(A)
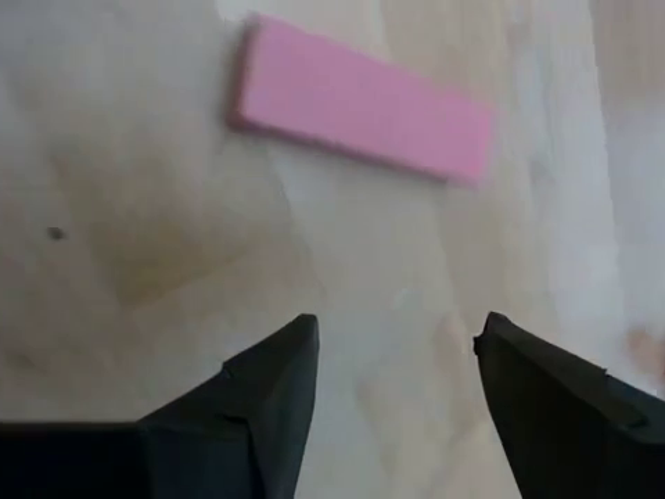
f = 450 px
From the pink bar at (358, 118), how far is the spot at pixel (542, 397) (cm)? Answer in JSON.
{"answer_cm": 8.4}
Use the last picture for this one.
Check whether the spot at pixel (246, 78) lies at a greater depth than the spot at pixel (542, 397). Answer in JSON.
{"answer": true}
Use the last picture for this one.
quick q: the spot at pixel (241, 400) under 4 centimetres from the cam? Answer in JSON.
{"answer": false}
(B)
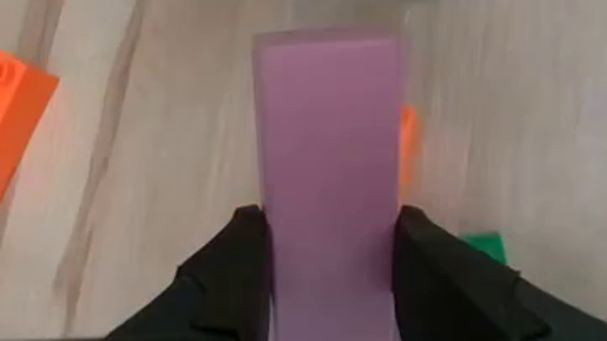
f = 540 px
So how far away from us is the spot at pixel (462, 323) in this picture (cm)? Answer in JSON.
{"answer_cm": 7.4}
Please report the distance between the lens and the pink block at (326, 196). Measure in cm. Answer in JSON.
{"answer_cm": 9.5}
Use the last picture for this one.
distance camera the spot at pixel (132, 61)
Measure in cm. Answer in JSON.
{"answer_cm": 22.6}
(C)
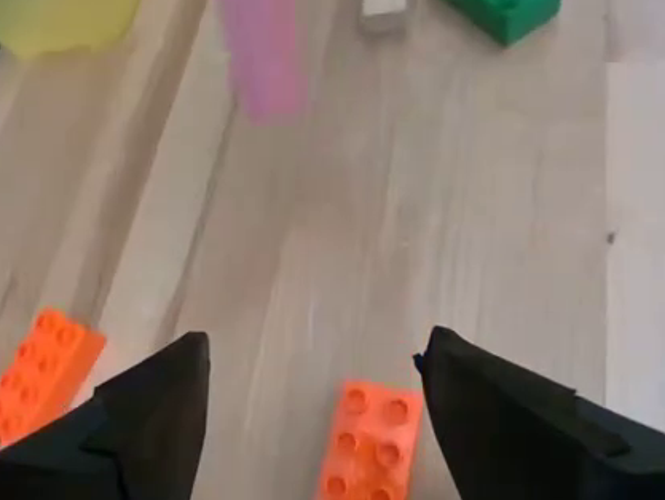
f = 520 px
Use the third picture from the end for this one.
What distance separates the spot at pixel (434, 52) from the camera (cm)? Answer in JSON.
{"answer_cm": 13.5}
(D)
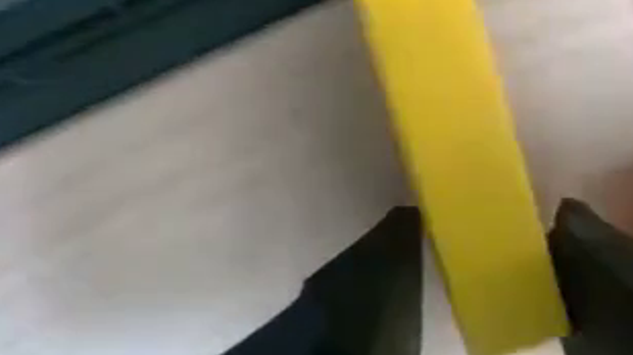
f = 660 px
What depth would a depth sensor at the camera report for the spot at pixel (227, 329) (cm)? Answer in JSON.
{"answer_cm": 11.3}
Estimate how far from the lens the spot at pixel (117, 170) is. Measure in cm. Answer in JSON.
{"answer_cm": 10.9}
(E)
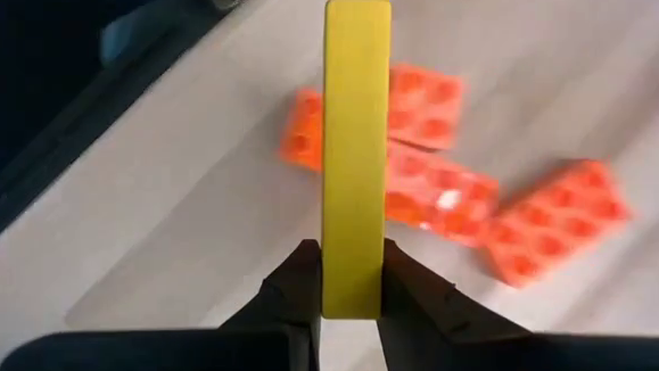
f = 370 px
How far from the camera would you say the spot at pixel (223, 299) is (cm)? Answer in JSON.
{"answer_cm": 16.8}
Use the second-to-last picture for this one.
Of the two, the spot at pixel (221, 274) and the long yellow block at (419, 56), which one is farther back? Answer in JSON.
{"answer": "spot at pixel (221, 274)"}
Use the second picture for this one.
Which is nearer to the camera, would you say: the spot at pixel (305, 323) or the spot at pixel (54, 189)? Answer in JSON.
{"answer": "spot at pixel (305, 323)"}
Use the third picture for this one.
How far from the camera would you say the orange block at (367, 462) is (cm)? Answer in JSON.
{"answer_cm": 19.0}
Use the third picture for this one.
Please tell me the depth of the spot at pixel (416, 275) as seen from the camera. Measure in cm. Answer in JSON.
{"answer_cm": 23.6}
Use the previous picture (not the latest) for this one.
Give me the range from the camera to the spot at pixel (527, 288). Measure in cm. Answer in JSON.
{"answer_cm": 8.4}
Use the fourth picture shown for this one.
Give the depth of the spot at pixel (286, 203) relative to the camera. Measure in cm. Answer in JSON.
{"answer_cm": 10.9}
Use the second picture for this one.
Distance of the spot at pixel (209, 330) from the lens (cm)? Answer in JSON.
{"answer_cm": 6.1}
